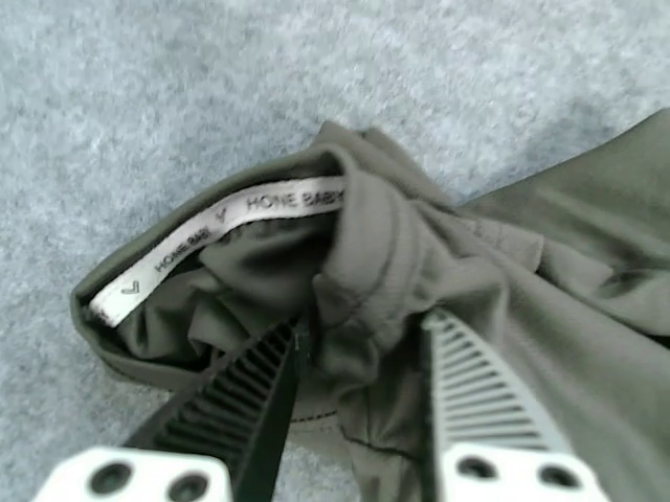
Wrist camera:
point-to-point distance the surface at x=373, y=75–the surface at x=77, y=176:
117 millimeters.
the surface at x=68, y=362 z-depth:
158 millimeters.
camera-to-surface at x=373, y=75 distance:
188 millimeters.
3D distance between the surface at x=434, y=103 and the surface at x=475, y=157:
27 millimeters.
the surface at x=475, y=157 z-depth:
181 millimeters.
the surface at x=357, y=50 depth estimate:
189 millimeters.
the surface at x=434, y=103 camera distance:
187 millimeters.
